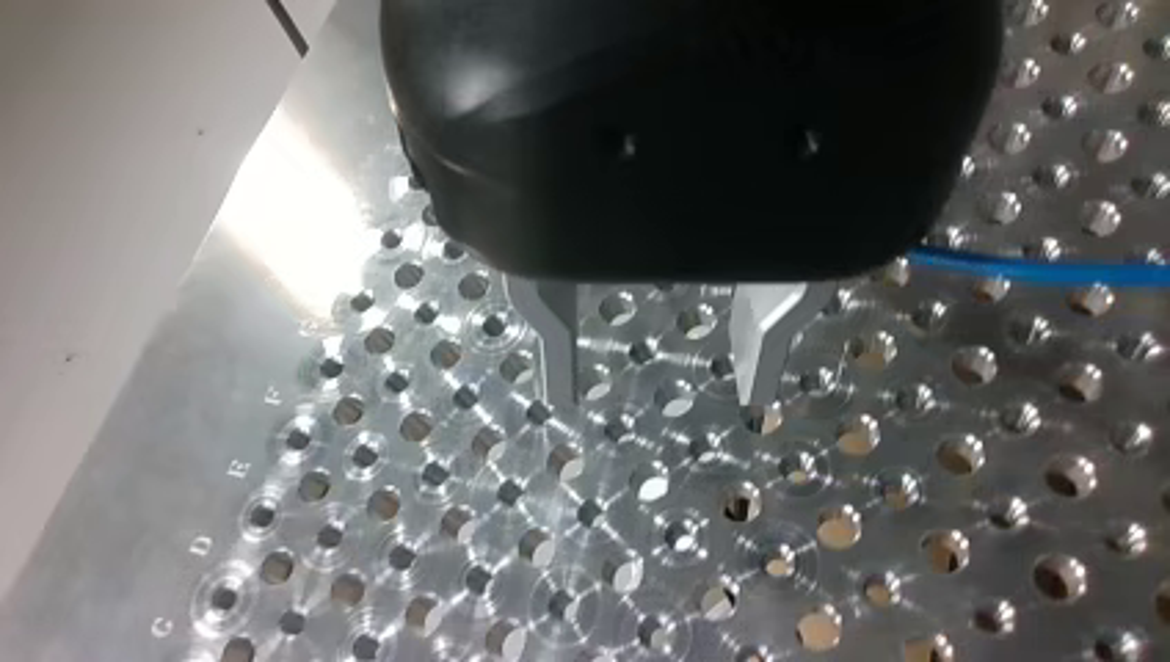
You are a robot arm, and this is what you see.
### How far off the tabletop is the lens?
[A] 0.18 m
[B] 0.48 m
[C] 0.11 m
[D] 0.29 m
[A]

